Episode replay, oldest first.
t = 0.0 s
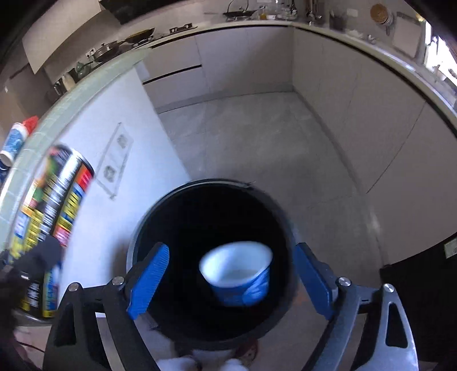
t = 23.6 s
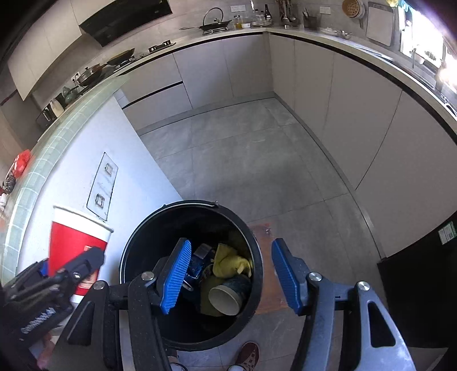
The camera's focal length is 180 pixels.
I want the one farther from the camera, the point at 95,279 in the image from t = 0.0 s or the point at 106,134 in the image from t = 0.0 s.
The point at 106,134 in the image from t = 0.0 s.
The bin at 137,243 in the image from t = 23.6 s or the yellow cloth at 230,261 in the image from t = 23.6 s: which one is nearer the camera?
The bin.
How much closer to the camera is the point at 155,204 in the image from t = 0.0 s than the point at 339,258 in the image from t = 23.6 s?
48.7 cm.
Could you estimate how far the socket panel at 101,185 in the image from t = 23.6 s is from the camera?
38.2 cm.
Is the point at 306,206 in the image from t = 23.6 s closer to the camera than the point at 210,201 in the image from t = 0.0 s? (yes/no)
No.
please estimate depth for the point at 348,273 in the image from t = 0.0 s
68.3 cm.
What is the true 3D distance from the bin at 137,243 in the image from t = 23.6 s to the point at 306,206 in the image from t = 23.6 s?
89.6 cm.
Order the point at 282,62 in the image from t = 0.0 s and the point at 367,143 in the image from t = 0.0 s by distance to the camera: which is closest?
The point at 367,143 in the image from t = 0.0 s.
